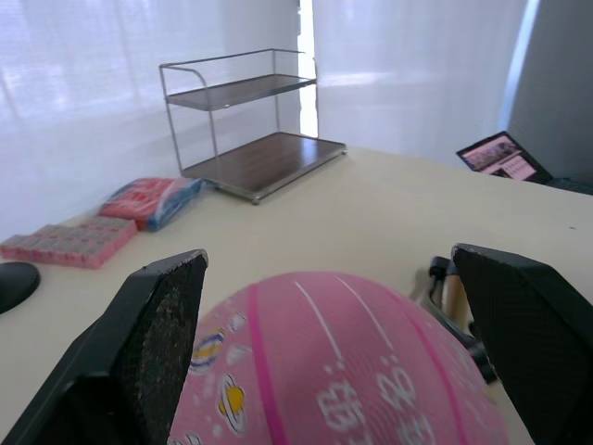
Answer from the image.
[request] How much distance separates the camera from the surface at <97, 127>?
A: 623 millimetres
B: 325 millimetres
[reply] A
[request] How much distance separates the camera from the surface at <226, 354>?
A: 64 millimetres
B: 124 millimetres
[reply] B
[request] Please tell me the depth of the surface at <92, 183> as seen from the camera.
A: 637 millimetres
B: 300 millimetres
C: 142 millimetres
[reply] A
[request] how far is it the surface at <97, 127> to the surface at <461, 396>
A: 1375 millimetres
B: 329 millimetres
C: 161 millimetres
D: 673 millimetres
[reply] D
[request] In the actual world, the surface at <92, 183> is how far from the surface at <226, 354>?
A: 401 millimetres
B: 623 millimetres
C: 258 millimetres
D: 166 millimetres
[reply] B
